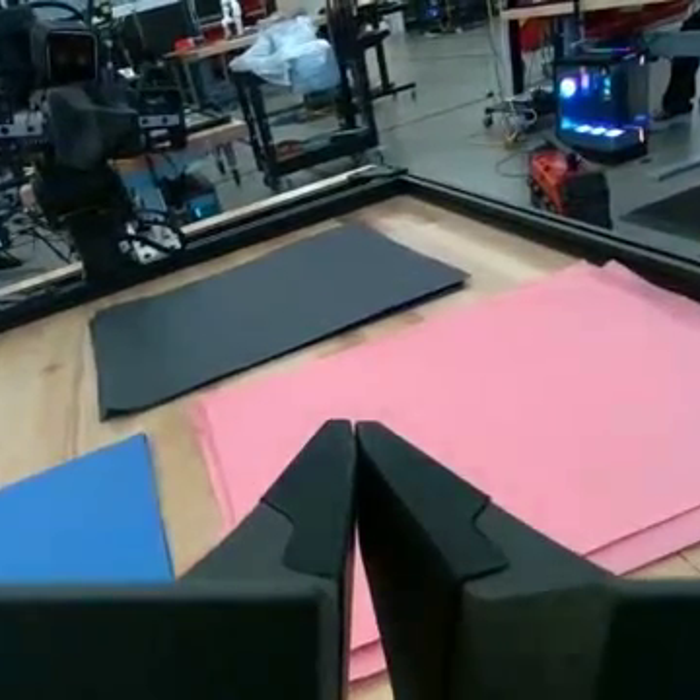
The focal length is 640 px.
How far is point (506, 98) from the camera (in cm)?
405.9
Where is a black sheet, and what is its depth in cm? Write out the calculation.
Pixel: (175, 339)
Edge pixels: (97, 368), (422, 254)
Apparent size = sqrt((422 - 97)^2 + (368 - 254)^2) = 344 px
Real size: about 30.8 cm
Distance = focal length * real size / apparent size = 640 * 30.8 / 344 = 57.3 cm
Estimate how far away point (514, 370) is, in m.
0.39
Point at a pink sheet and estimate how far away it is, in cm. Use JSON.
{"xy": [652, 454], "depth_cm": 30.0}
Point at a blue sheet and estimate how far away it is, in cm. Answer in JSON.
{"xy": [63, 527], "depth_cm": 36.5}
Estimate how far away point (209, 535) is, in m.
0.33
